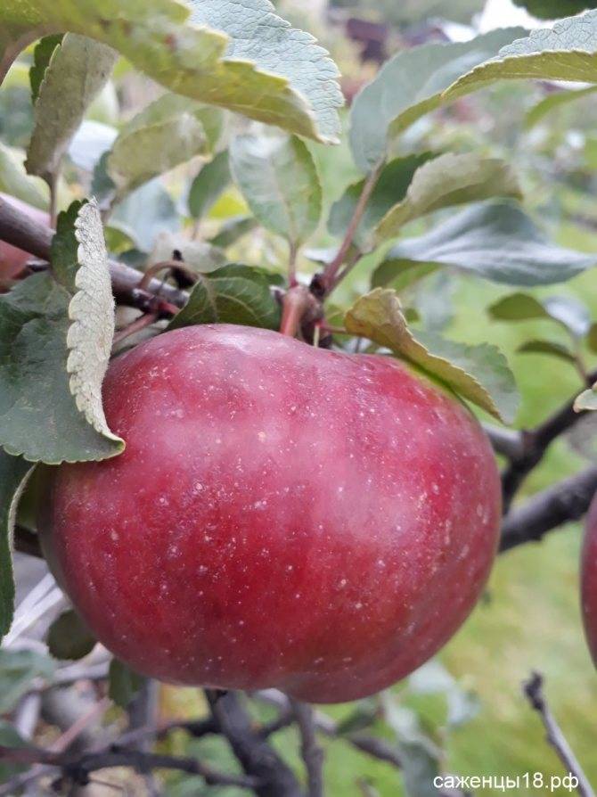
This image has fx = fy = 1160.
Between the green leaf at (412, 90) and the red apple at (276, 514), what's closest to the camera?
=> I'd say the red apple.
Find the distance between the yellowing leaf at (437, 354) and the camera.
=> Around 247 mm.
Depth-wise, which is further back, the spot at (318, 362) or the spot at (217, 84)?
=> The spot at (318, 362), I'd say.
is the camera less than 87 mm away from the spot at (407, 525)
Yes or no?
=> no
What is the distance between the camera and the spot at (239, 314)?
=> Close to 239 mm.
